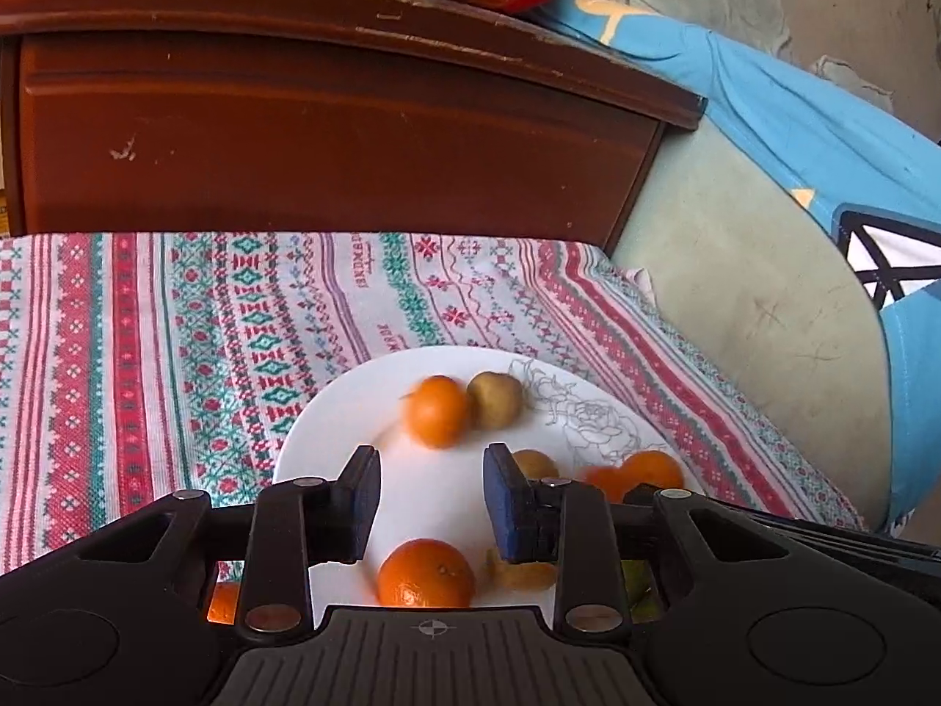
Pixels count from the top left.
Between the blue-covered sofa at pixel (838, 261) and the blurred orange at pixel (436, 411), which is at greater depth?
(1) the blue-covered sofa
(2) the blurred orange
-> 1
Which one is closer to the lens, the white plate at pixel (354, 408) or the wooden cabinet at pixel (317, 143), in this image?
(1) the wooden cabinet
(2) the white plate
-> 2
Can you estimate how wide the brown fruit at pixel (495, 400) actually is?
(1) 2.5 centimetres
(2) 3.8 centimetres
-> 1
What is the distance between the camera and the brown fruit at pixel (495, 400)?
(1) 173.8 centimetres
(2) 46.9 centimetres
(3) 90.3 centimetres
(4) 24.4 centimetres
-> 4
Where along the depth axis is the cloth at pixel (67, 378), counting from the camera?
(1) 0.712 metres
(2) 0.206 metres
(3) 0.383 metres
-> 2
